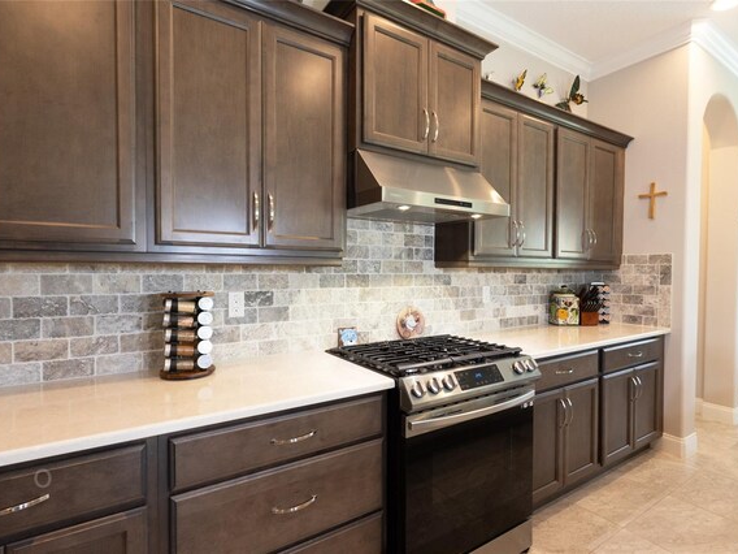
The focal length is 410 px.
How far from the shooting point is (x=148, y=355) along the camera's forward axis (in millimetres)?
1792

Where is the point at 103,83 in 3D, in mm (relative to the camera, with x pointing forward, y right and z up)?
(1426, -898, 653)

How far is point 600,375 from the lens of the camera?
260 centimetres

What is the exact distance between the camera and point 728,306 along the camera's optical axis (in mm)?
3621

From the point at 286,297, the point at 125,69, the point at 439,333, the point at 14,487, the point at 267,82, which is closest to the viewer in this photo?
the point at 14,487

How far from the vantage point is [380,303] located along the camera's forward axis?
7.96 feet

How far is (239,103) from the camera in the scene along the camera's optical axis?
1679 mm

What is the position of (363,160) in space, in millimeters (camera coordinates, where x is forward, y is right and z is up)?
(1897, -26, 533)

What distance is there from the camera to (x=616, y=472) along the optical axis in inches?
111

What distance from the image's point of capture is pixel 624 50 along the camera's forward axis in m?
3.35

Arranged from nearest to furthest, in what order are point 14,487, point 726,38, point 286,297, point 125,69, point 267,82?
point 14,487, point 125,69, point 267,82, point 286,297, point 726,38

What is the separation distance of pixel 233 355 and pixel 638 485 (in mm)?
2685

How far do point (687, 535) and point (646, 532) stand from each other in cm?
21

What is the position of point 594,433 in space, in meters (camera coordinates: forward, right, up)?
(2.58, 1.43, -0.99)

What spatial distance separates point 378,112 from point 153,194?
3.47ft

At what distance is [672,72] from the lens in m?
3.13

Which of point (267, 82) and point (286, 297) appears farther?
point (286, 297)

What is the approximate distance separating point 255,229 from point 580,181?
2484 millimetres

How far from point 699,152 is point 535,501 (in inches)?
114

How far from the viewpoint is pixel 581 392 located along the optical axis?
8.15 feet

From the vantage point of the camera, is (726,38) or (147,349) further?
(726,38)

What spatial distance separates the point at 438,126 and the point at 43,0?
1.62 meters

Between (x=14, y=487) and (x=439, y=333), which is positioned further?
(x=439, y=333)
